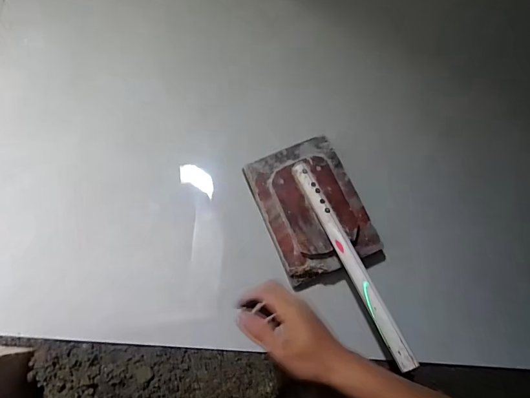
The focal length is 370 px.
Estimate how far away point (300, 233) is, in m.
0.547
